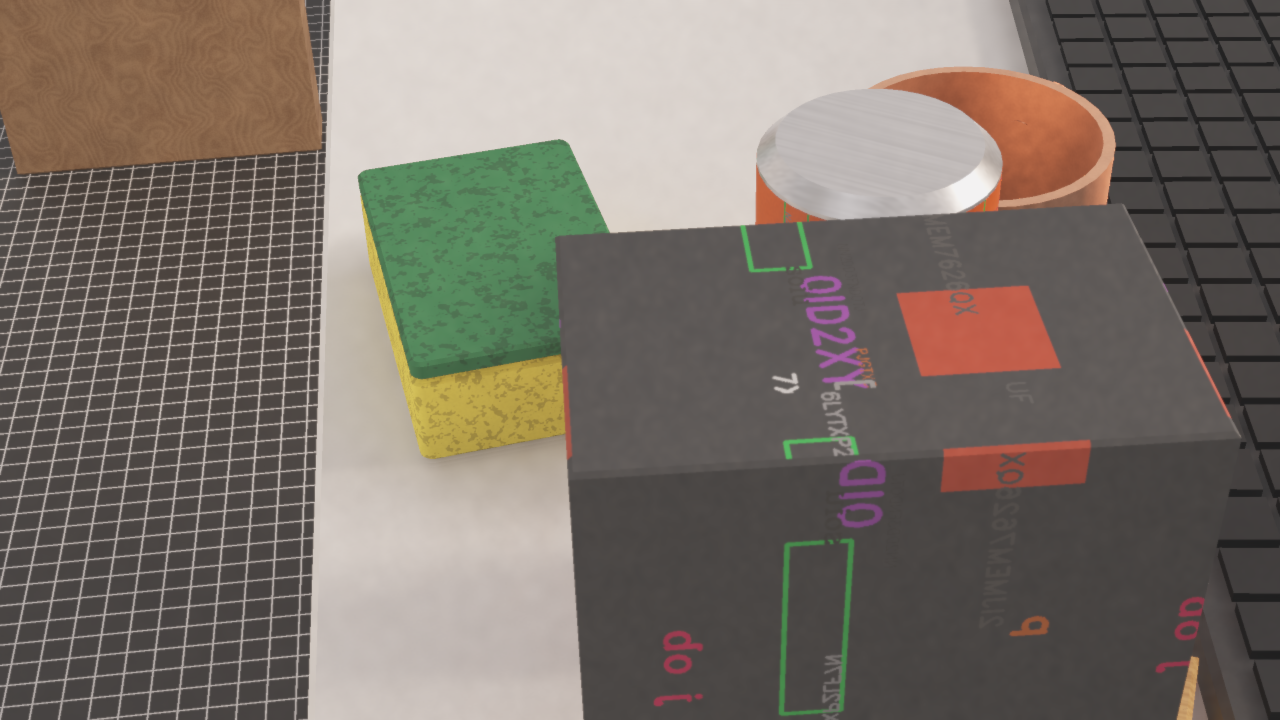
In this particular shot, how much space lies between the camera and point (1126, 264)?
12.06 inches

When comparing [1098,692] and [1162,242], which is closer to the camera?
[1098,692]

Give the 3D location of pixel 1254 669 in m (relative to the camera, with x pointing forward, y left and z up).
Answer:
(0.433, -0.144, -0.073)

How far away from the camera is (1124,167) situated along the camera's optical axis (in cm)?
60.4

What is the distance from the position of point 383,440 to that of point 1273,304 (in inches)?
10.39

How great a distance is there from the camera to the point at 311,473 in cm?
156.0

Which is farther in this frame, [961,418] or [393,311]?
[393,311]

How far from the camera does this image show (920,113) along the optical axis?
1.332 ft

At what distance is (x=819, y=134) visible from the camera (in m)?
0.400

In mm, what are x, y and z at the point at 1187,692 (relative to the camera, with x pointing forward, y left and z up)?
(417, -124, -75)

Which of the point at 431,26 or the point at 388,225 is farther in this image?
the point at 431,26

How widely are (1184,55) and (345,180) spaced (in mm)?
303

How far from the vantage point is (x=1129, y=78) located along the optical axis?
65.1 centimetres

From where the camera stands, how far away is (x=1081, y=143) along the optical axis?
0.499 m

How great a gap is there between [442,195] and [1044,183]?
0.181 m

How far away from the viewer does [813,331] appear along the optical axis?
294 mm

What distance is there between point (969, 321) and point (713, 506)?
0.179 feet
